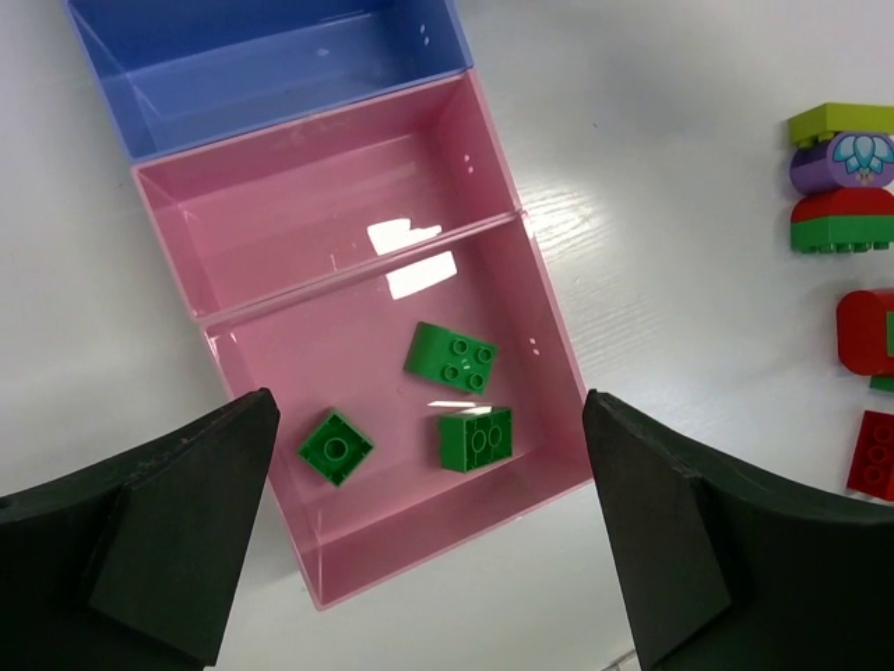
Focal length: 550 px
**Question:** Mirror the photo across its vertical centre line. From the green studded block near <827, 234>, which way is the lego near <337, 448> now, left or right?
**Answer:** right

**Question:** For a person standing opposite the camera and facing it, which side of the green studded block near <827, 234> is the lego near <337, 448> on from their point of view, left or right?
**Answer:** right

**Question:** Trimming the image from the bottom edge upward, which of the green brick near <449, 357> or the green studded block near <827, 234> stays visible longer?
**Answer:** the green studded block

